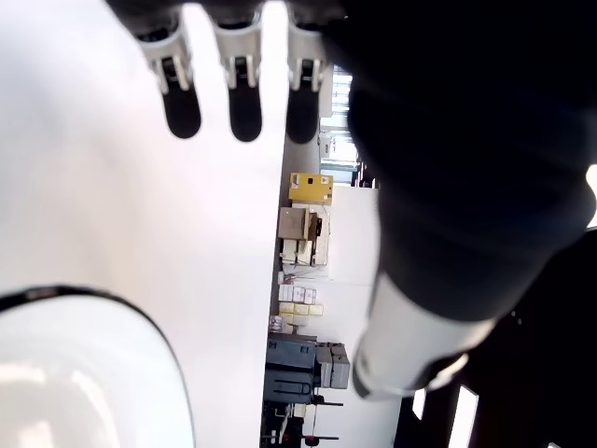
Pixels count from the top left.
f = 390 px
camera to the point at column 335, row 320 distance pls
151.3 in
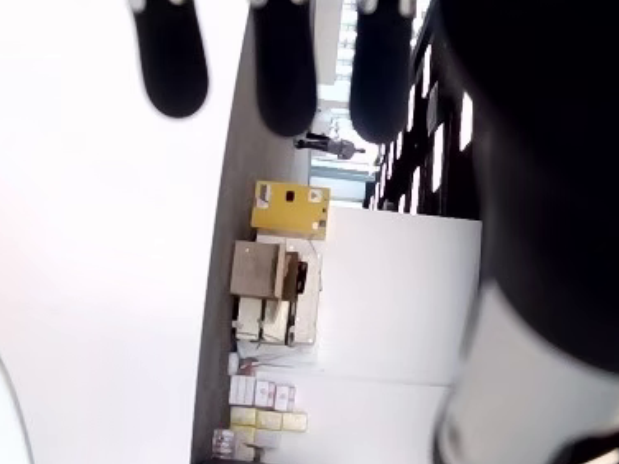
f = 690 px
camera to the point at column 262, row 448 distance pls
147.2 in
